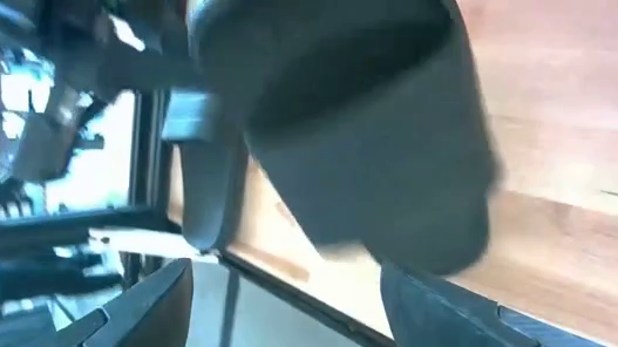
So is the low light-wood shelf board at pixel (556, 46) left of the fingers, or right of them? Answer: Right
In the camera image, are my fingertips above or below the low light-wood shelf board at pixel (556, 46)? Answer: Below
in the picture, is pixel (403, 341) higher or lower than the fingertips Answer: Lower
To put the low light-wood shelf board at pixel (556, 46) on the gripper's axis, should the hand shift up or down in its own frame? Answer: Up
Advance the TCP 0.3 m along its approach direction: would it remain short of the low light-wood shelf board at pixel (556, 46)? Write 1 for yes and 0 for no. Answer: 0
